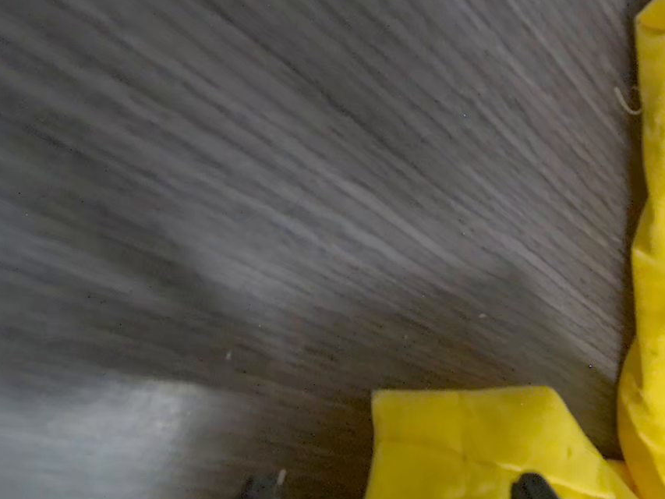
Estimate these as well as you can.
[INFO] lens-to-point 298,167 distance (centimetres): 9.6
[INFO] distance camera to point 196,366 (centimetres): 10.6
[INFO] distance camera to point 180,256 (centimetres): 9.5
